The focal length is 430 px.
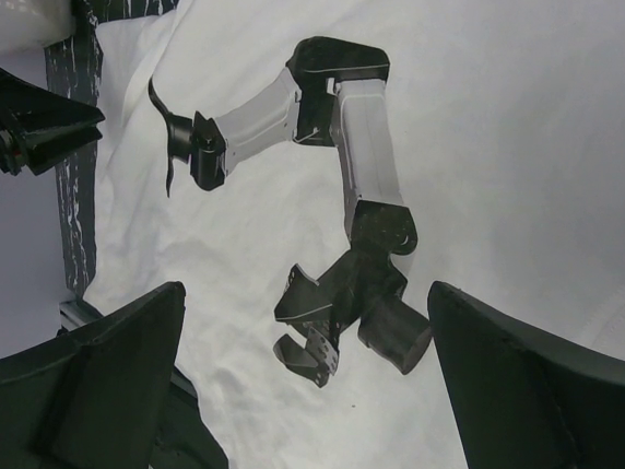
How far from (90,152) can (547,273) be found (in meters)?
0.57

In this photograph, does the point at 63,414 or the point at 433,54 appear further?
the point at 433,54

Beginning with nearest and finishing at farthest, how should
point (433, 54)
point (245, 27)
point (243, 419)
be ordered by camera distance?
point (433, 54)
point (245, 27)
point (243, 419)

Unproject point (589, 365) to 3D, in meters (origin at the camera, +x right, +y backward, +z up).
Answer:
(0.050, -0.076, -0.024)

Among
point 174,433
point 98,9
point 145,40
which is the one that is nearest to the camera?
point 145,40

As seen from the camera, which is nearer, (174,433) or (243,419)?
(243,419)

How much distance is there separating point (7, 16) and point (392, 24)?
505 mm

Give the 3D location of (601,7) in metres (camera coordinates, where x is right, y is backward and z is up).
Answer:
(0.102, -0.149, 0.080)

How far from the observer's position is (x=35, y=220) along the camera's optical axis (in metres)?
0.72

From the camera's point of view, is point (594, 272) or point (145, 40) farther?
point (145, 40)

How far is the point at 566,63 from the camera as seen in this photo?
159 mm

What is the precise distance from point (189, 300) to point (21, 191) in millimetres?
496

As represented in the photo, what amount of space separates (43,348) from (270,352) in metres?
0.24

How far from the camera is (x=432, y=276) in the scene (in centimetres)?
20.9

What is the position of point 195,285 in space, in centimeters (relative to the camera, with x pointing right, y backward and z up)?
(-10.7, -39.0, -4.7)

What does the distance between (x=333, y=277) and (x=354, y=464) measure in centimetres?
11.7

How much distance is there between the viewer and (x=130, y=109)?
454 millimetres

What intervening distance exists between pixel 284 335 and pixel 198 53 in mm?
233

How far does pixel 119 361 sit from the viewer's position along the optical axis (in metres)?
0.10

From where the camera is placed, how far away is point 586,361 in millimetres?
80

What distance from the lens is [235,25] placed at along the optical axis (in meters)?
0.30

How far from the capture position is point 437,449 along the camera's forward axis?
21.7 cm

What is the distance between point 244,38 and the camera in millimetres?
299
